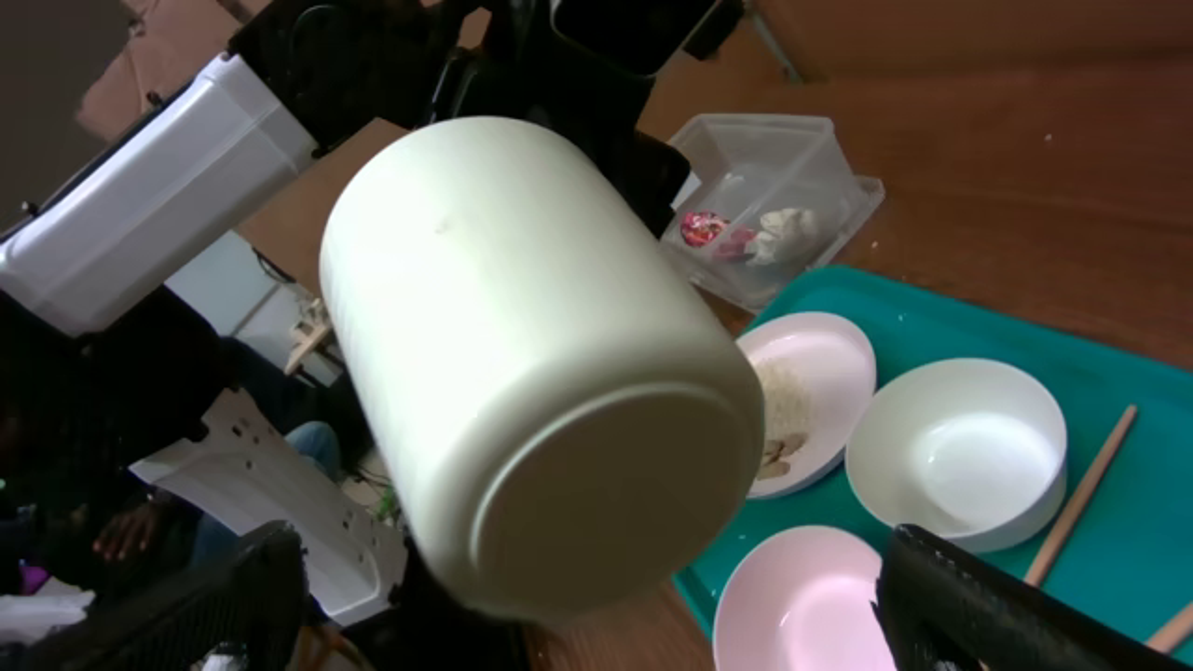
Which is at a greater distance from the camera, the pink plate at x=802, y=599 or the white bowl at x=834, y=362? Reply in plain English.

Between the pink plate at x=802, y=599 and the white bowl at x=834, y=362, the one lying at greater depth is the white bowl.

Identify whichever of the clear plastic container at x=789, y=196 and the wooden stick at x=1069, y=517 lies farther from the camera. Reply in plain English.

Of the clear plastic container at x=789, y=196 and the wooden stick at x=1069, y=517, the one sitting further away is the clear plastic container.

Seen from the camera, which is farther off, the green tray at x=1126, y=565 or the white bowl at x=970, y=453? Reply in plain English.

Comparing how far the green tray at x=1126, y=565 and the white bowl at x=970, y=453 are from the camera, the farther is the white bowl.

